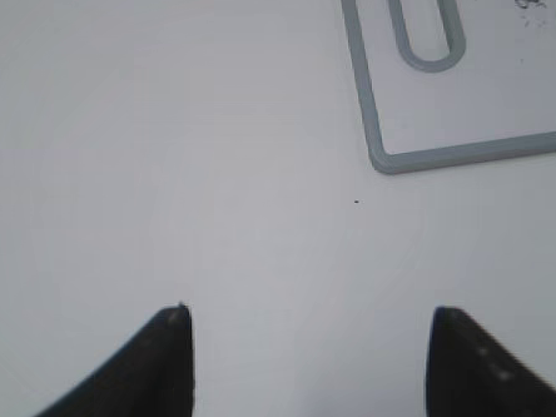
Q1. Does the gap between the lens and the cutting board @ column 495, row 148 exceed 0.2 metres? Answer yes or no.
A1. Yes.

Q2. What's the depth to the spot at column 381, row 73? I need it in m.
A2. 0.361 metres.

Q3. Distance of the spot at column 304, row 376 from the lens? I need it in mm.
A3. 317 millimetres.

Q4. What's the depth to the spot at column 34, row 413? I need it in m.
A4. 0.324 metres.

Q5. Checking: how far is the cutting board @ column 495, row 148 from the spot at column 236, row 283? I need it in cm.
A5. 16.2 centimetres.

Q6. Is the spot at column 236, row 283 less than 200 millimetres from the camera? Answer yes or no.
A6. No.

